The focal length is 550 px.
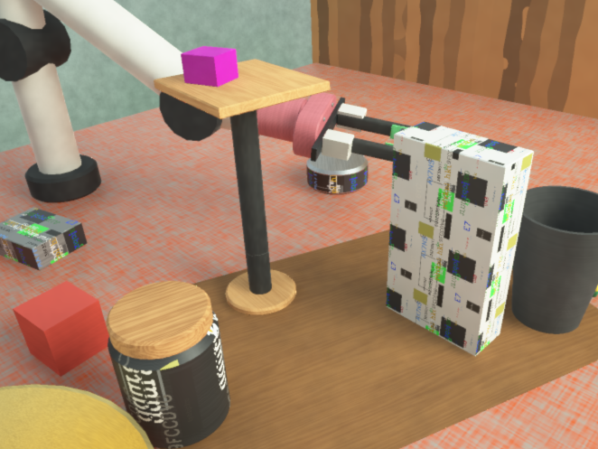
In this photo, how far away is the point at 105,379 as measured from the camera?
460 millimetres

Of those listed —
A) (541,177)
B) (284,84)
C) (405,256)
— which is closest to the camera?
(284,84)

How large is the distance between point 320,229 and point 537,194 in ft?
0.850

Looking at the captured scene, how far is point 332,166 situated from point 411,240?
28.8cm

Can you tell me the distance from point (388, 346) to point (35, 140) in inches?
21.08

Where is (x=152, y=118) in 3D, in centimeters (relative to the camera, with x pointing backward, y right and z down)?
(-104.8, -27.5, -19.8)

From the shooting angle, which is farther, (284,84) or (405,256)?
(405,256)

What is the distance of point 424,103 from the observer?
1067 millimetres

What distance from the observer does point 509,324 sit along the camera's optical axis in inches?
19.38

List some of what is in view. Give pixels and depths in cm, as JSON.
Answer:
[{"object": "block", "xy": [210, 66], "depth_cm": 42.4}, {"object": "jar", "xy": [170, 362], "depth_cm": 35.3}, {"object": "can", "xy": [337, 174], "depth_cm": 72.0}, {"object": "cube", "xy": [62, 327], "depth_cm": 45.4}]

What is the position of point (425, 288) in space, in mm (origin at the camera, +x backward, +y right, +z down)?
(-473, 111, 56)

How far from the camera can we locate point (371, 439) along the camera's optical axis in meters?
0.392

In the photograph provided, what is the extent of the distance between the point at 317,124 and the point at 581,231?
0.896 ft

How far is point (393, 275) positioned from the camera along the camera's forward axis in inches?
19.65

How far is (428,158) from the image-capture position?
42.0 centimetres

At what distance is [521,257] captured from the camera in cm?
46.3

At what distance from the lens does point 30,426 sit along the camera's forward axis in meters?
0.394
